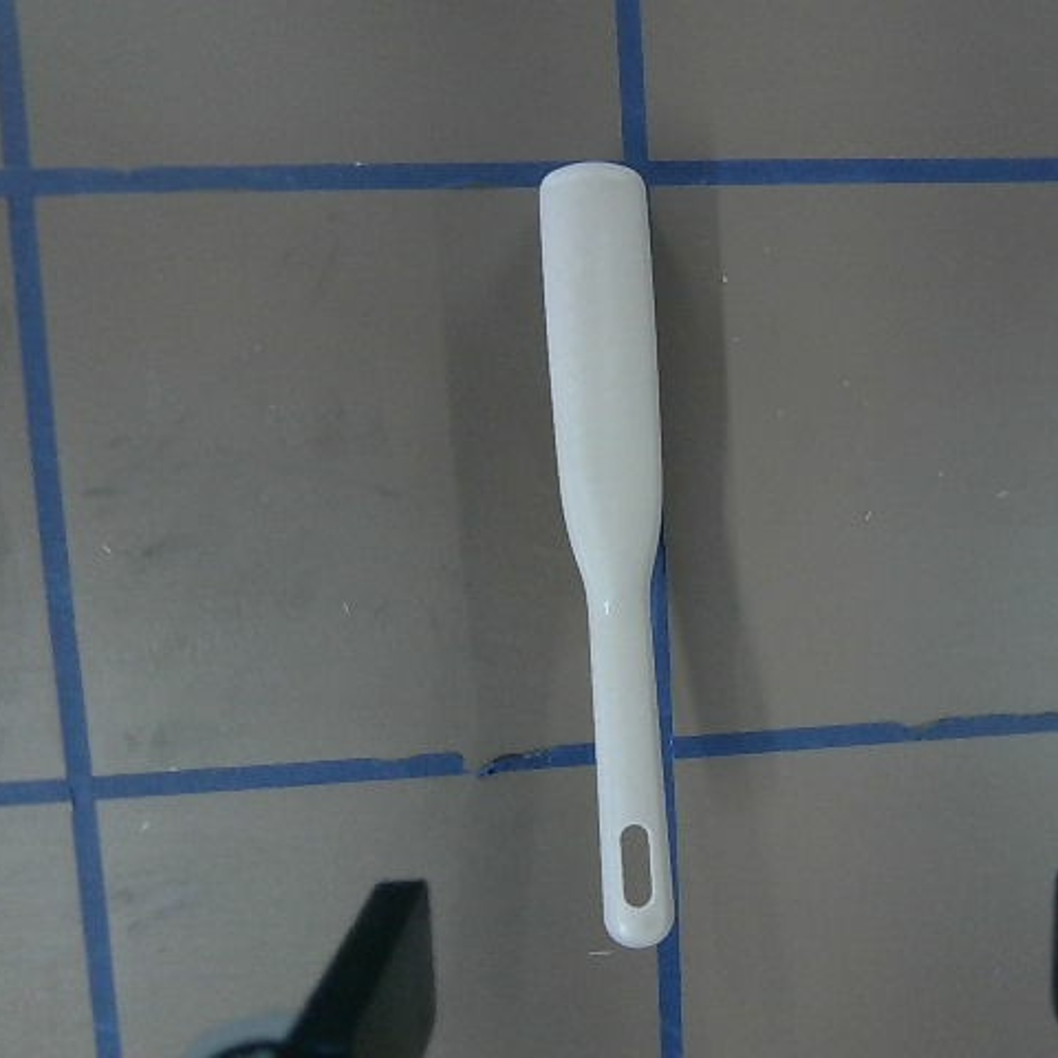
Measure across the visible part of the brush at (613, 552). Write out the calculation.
Physical span ≈ 27.6 cm
Edges: (591, 164), (636, 949)
Span in pixels = √((636 - 591)² + (949 - 164)²) = 786 px
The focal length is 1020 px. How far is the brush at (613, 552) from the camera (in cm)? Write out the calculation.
Depth = focal length · physical span / span in pixels = 1020 · 27.6 / 786 = 35.8 cm
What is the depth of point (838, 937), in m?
0.457
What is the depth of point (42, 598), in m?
0.406
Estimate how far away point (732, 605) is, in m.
0.435
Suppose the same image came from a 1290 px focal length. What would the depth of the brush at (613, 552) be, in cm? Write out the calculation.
Depth = focal length · physical span / span in pixels = 1290 · 27.6 / 786 = 45.3 cm
